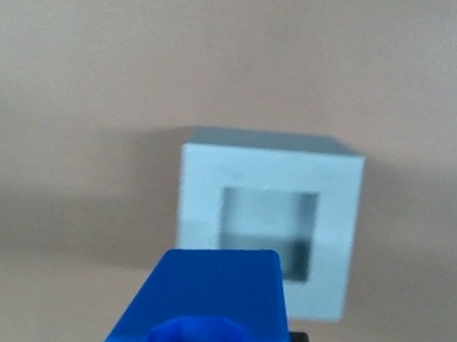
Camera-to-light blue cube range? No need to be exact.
~263 mm
